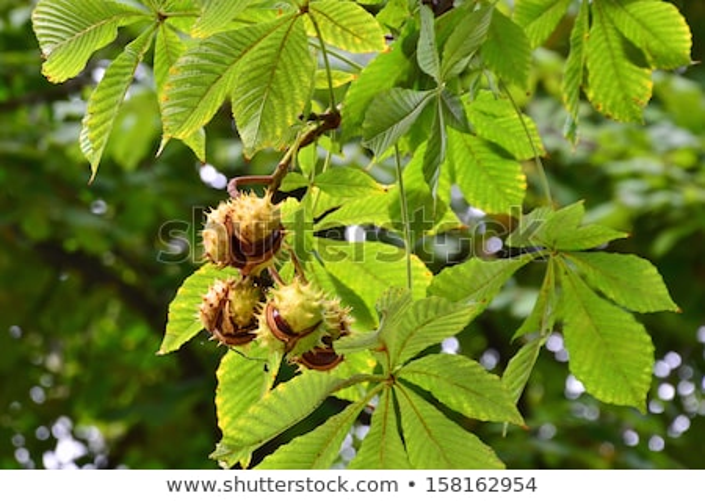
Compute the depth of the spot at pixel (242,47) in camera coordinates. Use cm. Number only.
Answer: 89.7
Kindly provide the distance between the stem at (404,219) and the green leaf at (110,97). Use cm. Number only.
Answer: 19.8
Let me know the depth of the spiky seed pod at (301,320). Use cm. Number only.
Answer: 87.5
